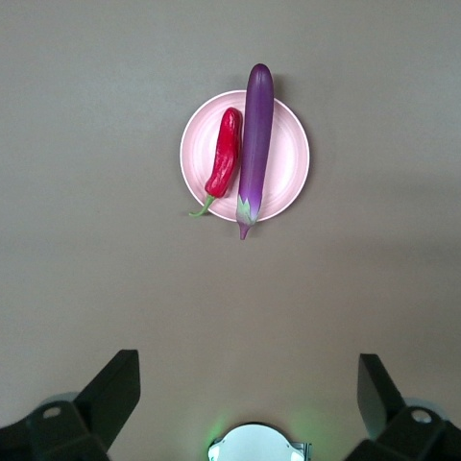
TCP correction for the chili pepper at (228, 141) = Left 0.056 m, up 0.164 m
tool tip to the chili pepper at (228, 141) along axis = 0.395 m
